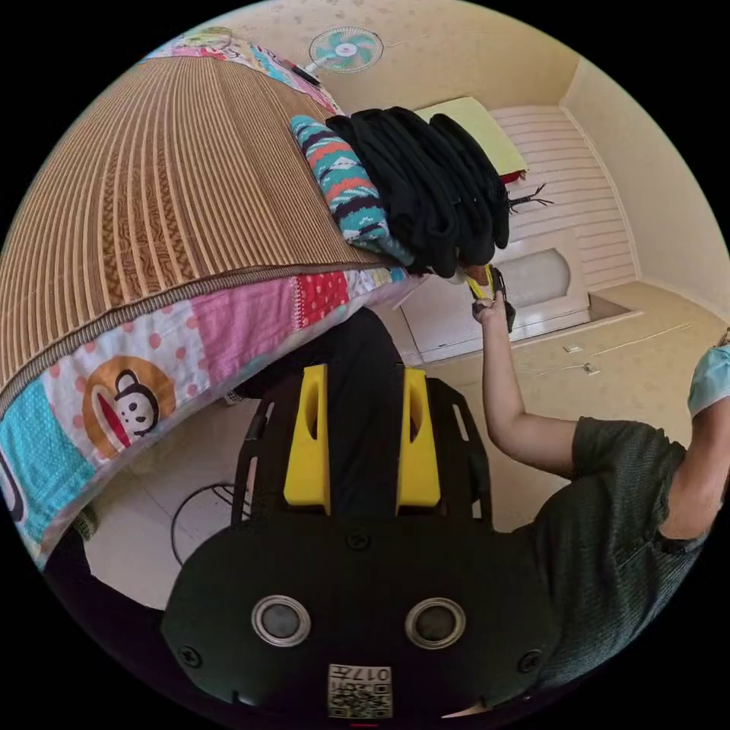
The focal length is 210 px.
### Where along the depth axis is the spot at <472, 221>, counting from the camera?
It's about 37.0 centimeters away.

